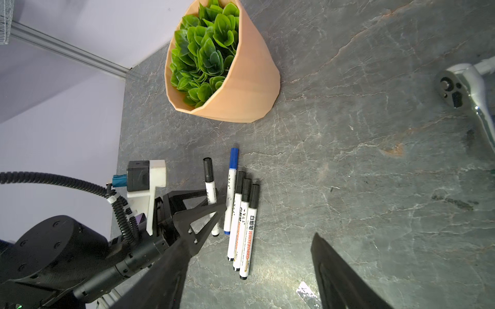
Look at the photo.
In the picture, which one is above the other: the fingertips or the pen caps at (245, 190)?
The pen caps at (245, 190) appears above the fingertips in the picture.
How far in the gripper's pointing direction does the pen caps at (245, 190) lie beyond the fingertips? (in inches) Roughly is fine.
Roughly 6 inches.
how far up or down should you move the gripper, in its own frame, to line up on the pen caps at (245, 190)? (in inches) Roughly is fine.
The TCP, moving up or down in the gripper's frame to center on the pen caps at (245, 190), needs to go 4 inches down.
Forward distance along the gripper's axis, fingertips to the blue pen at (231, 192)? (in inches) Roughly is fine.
7 inches from the fingertips.
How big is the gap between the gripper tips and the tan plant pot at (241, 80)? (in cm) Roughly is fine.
15 centimeters from the fingertips.
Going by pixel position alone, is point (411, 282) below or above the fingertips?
Point (411, 282) appears below the fingertips in the 2D image.
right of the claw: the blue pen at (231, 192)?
No.
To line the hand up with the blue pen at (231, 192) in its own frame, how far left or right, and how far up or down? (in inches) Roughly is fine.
Move 1 inch to the left and 4 inches down.
